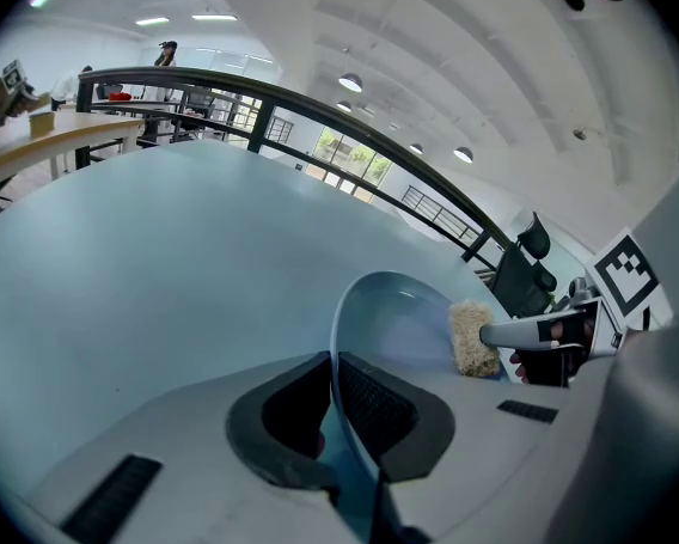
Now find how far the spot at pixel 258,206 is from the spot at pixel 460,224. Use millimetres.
5480

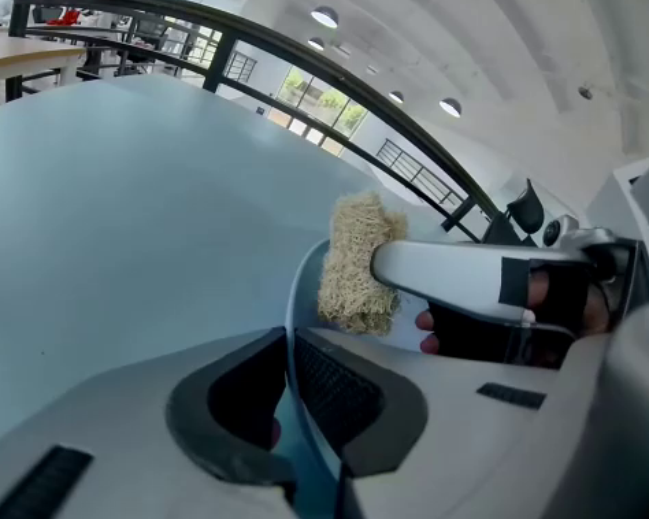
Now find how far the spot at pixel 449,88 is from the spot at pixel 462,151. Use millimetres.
1934

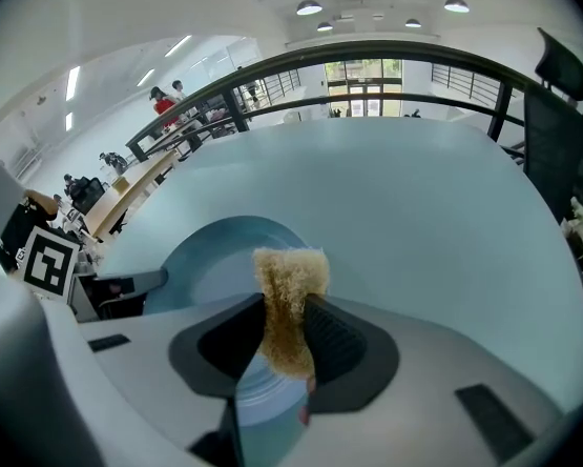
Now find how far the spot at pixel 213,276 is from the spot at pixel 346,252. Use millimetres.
185

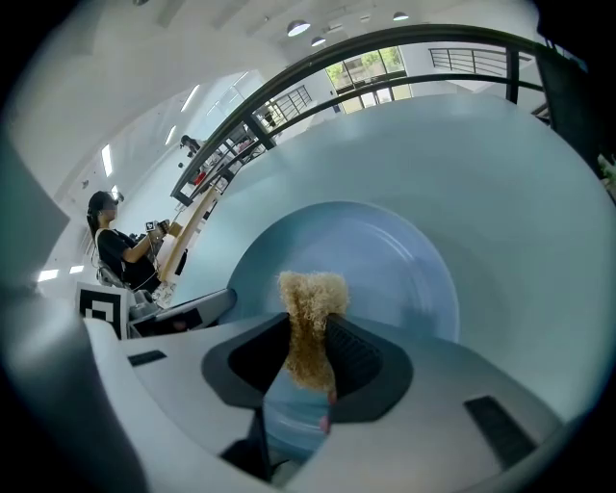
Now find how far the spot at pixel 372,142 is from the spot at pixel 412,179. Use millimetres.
150

